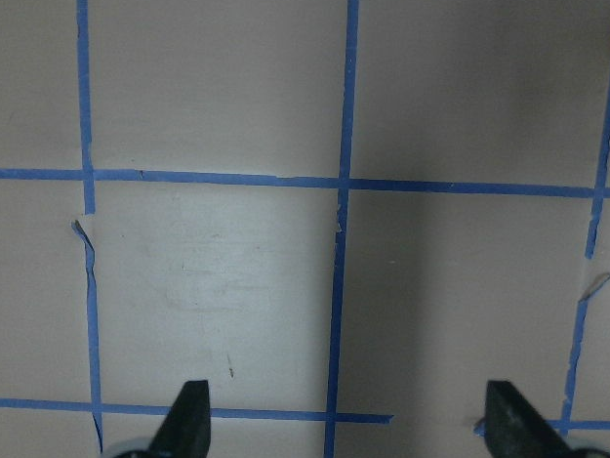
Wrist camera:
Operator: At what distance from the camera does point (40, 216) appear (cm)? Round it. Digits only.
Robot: 44
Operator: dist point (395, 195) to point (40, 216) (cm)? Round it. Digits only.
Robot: 34
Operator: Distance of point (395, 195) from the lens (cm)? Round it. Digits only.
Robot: 43
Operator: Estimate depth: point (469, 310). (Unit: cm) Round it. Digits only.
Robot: 44
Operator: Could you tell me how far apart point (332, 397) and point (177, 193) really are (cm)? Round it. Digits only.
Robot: 26
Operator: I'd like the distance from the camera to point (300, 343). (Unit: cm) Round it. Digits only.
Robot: 45
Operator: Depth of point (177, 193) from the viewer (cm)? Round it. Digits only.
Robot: 43
